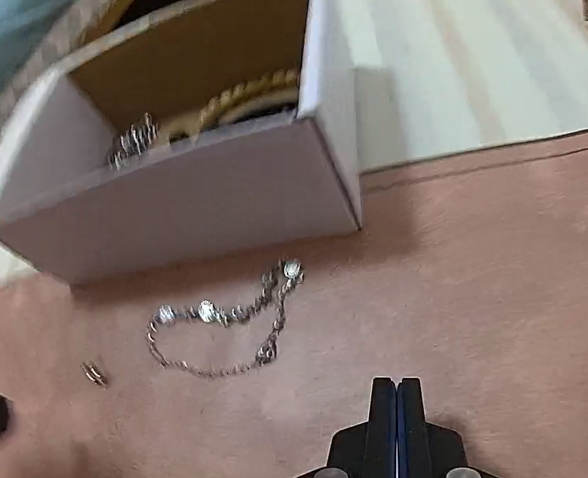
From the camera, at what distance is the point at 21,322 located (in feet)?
0.807

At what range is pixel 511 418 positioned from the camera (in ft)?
0.415

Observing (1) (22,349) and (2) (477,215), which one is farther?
(1) (22,349)

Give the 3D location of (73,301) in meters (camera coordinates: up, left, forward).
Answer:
(-0.032, 0.131, 0.233)

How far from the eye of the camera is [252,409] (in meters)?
0.163

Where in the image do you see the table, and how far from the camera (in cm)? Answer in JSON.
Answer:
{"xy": [541, 307], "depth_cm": 14.1}

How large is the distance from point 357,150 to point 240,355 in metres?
0.109

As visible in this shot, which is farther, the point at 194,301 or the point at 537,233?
the point at 194,301

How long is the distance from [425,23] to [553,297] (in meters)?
0.193

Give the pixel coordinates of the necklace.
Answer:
(228, 325)

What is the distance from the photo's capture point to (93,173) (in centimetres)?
27.1

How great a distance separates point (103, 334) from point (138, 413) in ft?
0.166

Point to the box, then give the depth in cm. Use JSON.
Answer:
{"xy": [183, 208], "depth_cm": 17.4}

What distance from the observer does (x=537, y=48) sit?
0.209 m

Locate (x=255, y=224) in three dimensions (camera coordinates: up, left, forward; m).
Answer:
(0.006, 0.016, 0.183)

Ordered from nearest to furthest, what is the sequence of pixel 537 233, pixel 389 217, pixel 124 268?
pixel 537 233
pixel 389 217
pixel 124 268

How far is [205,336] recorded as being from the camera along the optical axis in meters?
0.188

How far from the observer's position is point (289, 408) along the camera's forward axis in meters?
0.158

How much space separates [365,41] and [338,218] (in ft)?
0.466

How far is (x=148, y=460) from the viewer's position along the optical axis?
0.168 m
